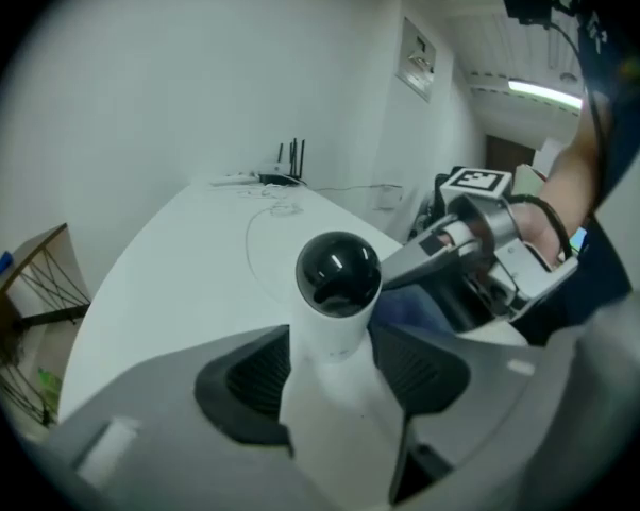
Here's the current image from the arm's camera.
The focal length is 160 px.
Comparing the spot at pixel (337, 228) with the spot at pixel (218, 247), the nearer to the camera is the spot at pixel (218, 247).
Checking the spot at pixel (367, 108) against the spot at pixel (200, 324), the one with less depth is the spot at pixel (200, 324).
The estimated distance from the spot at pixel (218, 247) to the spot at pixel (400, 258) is 0.30 meters.
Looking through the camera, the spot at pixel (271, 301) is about 0.19 meters away.
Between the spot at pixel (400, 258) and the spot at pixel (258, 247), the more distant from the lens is the spot at pixel (258, 247).
